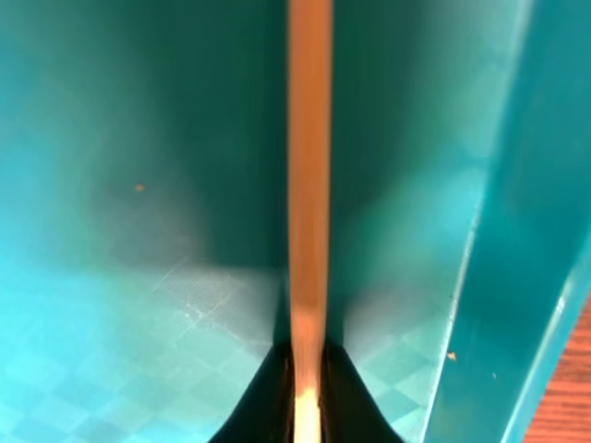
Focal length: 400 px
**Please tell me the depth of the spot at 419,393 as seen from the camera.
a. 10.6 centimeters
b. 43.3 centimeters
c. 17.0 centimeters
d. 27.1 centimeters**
a. 10.6 centimeters

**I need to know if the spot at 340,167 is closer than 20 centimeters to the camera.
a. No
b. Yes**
b. Yes

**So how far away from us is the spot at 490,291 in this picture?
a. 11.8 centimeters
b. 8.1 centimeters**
b. 8.1 centimeters

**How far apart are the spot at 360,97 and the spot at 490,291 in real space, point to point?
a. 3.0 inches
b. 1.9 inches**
b. 1.9 inches

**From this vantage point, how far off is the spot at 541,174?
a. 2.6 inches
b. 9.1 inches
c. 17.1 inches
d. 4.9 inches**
a. 2.6 inches

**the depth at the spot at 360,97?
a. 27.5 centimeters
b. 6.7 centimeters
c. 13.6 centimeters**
b. 6.7 centimeters

